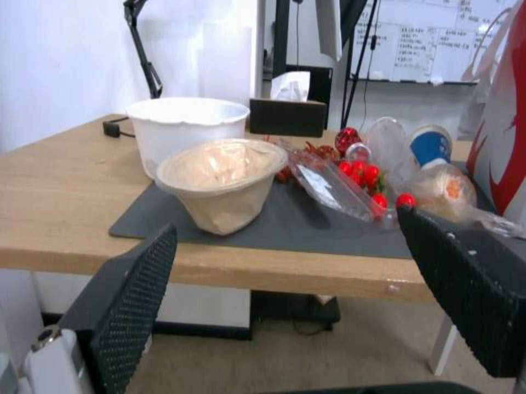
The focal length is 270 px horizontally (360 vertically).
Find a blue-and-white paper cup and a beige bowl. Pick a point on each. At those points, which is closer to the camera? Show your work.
Blue-and-white paper cup: at (430, 143), depth: about 49.1 cm
Beige bowl: at (233, 168), depth: about 40.6 cm
Comparison: 40.6 < 49.1
Closer: beige bowl
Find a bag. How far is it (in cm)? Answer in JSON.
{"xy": [496, 164], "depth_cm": 44.3}
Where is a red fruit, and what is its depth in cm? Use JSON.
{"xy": [378, 204], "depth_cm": 38.1}
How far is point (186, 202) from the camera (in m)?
0.300
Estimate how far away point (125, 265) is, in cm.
8.3
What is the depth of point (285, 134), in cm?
77.5
